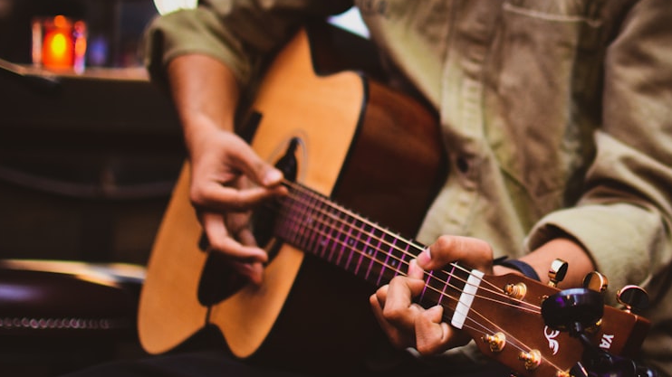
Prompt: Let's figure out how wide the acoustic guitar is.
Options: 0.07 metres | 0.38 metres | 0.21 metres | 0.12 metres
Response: 0.38 metres

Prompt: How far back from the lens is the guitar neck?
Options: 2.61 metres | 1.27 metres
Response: 1.27 metres

